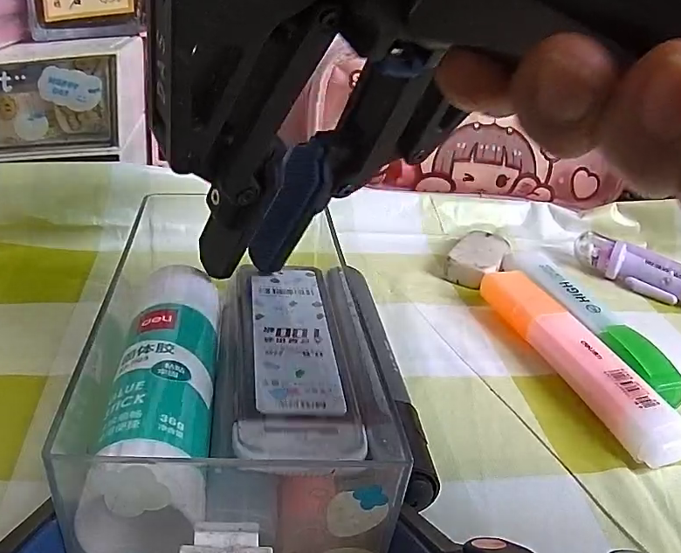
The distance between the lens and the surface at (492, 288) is 28 centimeters.
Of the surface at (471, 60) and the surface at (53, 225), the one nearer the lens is the surface at (471, 60).
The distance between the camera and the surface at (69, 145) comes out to 28 centimeters.
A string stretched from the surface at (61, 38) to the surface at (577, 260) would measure 32 centimeters.
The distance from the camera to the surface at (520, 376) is 23 centimeters.
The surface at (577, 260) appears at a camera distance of 35 centimeters.
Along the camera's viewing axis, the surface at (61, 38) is 34 centimeters out.
